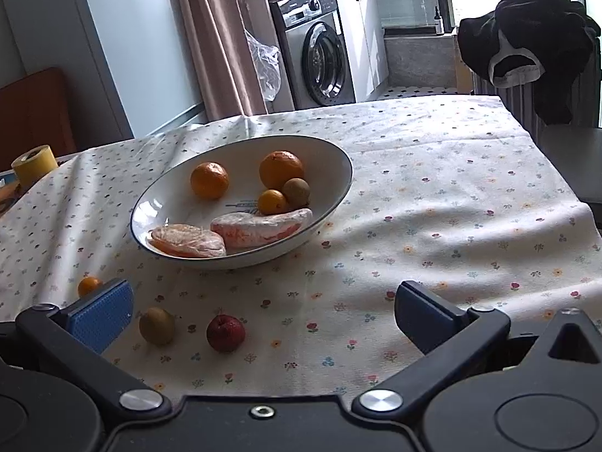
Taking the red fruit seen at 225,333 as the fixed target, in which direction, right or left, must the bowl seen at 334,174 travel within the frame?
left

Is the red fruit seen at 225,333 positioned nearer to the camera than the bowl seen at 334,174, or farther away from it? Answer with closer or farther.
closer

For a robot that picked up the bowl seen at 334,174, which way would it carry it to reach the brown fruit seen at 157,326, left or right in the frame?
left

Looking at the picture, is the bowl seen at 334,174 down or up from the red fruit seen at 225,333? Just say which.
up

